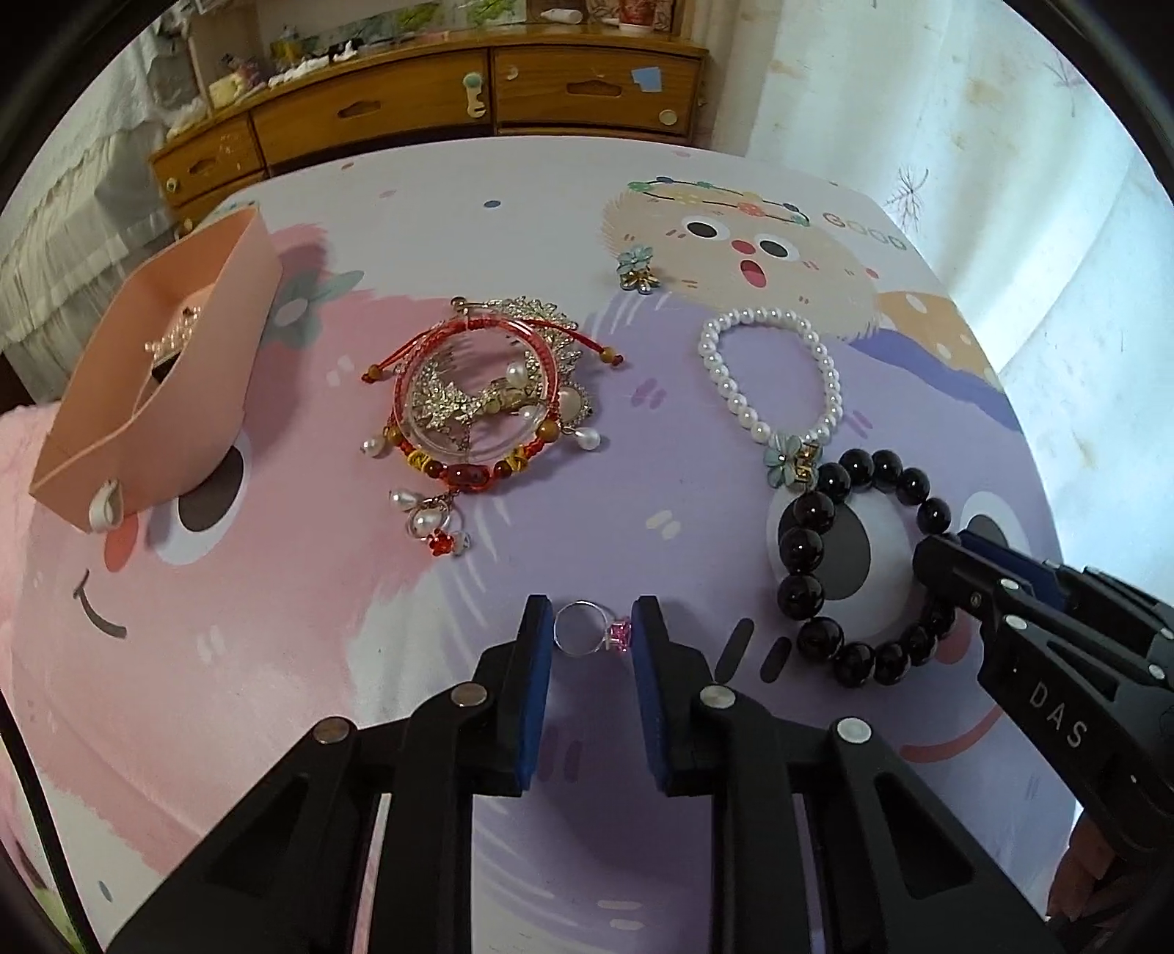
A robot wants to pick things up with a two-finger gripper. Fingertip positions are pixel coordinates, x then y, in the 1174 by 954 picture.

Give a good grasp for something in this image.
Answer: [[588, 291], [677, 257]]

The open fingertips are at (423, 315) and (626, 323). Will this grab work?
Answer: No

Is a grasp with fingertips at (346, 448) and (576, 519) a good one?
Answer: No

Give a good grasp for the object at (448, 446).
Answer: [[393, 379], [605, 393]]

